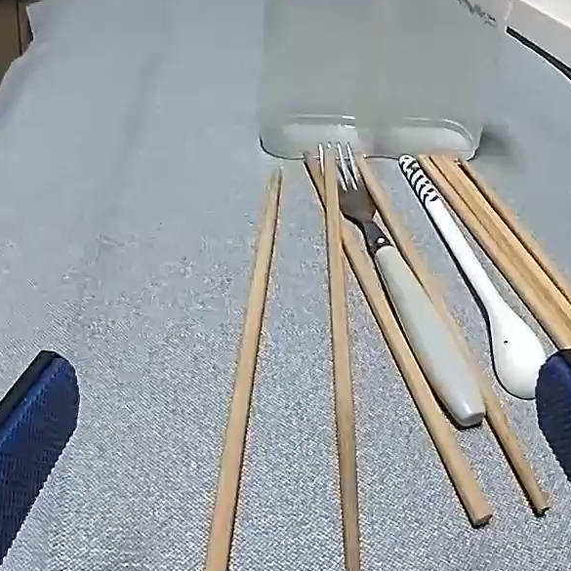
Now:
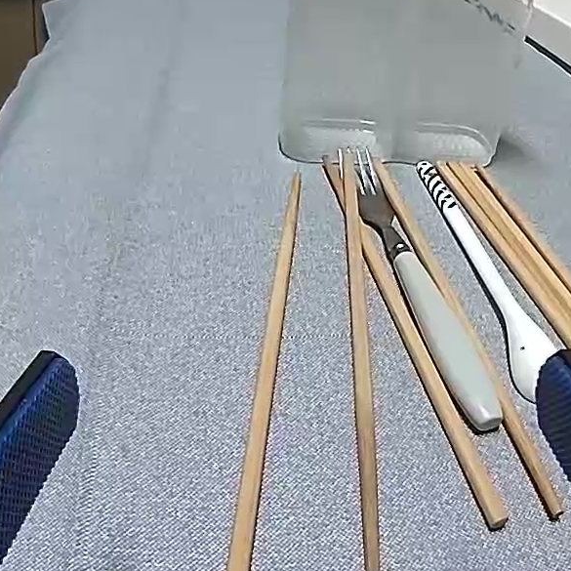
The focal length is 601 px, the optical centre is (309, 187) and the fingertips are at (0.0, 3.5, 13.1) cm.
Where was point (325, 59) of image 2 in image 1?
[303, 55]
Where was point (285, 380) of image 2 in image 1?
[264, 377]
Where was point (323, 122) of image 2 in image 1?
[303, 118]
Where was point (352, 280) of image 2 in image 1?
[332, 276]
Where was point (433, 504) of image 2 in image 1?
[415, 501]
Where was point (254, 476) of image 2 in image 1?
[232, 475]
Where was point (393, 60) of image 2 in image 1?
[373, 54]
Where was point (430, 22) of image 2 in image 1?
[410, 16]
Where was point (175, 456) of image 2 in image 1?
[152, 455]
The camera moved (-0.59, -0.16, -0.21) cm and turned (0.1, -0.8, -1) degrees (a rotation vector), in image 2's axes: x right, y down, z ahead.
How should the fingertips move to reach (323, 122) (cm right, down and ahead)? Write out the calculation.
Same point in image 1: (303, 118)
Lens distortion: small
With the camera's turn undone = (303, 118) rotated by (-0.1, 0.8, 1) degrees = (313, 119)
Disparity in x = 313 - 323 = -10 px
Pixels from centre = 313 - 309 = 4 px
Depth = (focal length * move right - pixels from centre * move ahead) / disparity = (601 * (-0.59) - 4 * (-0.21)) / (-10) = (-354.59 - (-0.84)) / (-10) = -353.75 / (-10) = 35.4 cm
Right of the camera = (x - centre x) * depth / focal length = (323 - 309) * 35.4 / 601 = 0.8 cm
Down from the camera = (y - centre y) * depth / focal length = (122 - 187) * 35.4 / 601 = -3.8 cm
Offset = (right, down, depth) - fingertips = (0.8, -3.8, 35.4) - (0.0, 3.5, 13.1) = (0.8, -7.3, 22.3) cm
Would the fingertips close on that exact spot? no
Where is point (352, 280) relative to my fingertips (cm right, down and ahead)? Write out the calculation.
Same point in image 1: (332, 276)
Lens distortion: small
With the camera's turn undone = (332, 276) rotated by (-0.1, 0.8, 1) degrees = (339, 278)
Disparity in x = 339 - 352 = -13 px
Pixels from centre = 339 - 309 = 30 px
Depth = (focal length * move right - pixels from centre * move ahead) / disparity = (601 * (-0.59) - 30 * (-0.21)) / (-13) = (-354.59 - (-6.3)) / (-13) = -348.29 / (-13) = 26.8 cm
Right of the camera = (x - centre x) * depth / focal length = (352 - 309) * 26.8 / 601 = 1.9 cm
Down from the camera = (y - centre y) * depth / focal length = (280 - 187) * 26.8 / 601 = 4.1 cm
Offset = (right, down, depth) - fingertips = (1.9, 4.1, 26.8) - (0.0, 3.5, 13.1) = (1.9, 0.6, 13.7) cm
Would the fingertips close on that exact spot? no
